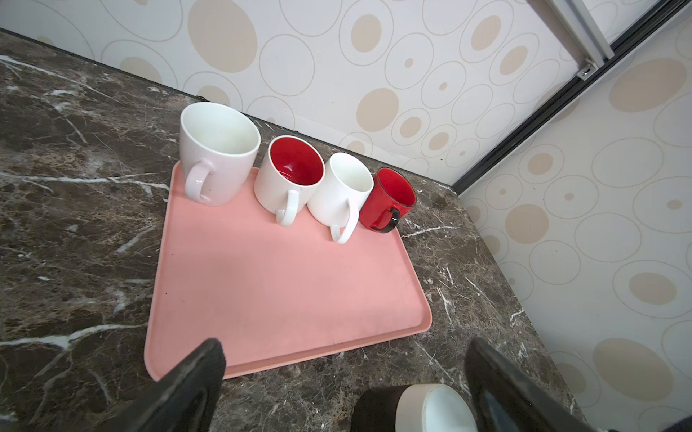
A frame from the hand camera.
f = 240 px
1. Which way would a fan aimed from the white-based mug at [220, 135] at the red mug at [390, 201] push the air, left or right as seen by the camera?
Right
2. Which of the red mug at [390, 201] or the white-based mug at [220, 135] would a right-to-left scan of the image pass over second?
The white-based mug
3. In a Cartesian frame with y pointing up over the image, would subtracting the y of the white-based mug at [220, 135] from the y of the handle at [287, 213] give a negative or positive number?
Negative
